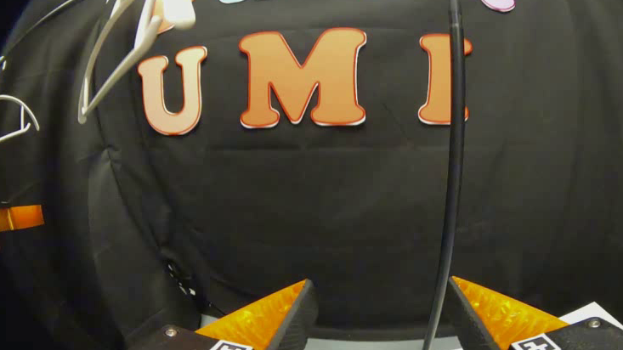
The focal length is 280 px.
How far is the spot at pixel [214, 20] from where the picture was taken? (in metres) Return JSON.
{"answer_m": 0.703}
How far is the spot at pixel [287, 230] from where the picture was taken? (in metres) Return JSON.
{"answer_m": 0.884}
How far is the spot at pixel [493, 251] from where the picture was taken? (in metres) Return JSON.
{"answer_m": 0.825}
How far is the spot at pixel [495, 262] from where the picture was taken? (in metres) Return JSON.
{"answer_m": 0.840}
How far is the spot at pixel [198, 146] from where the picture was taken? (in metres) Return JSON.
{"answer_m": 0.831}
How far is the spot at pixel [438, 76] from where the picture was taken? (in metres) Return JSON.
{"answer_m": 0.675}
